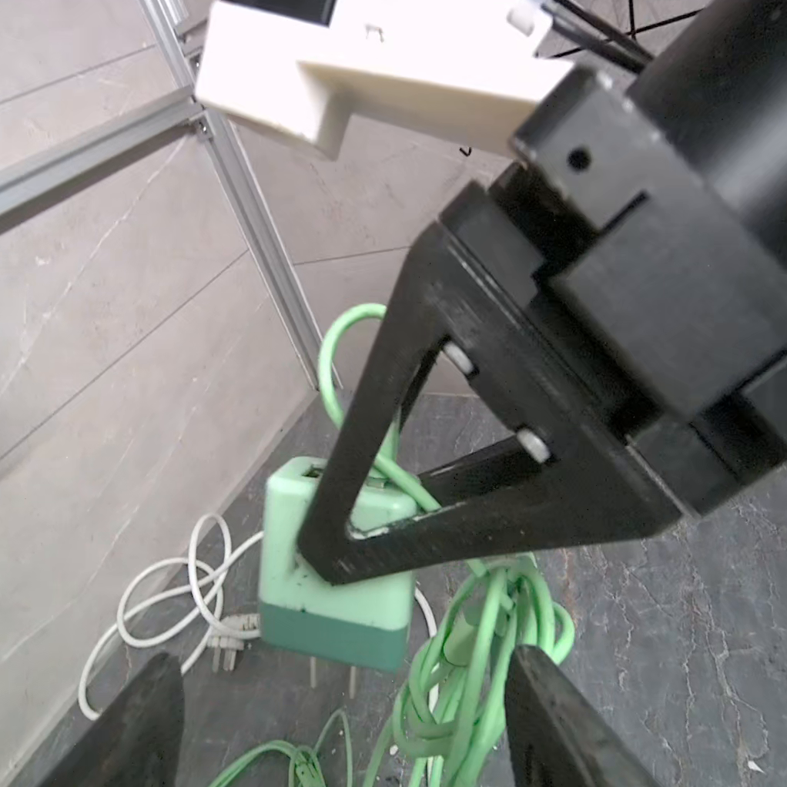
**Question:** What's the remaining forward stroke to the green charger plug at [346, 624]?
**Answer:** 0.03m.

